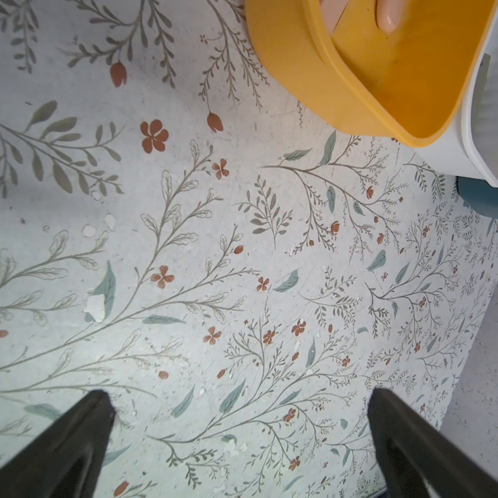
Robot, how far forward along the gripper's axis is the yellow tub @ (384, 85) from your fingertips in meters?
0.201 m

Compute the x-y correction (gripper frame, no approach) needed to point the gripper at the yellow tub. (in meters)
0.114 m right; 0.096 m up

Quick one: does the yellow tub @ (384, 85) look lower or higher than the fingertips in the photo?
higher

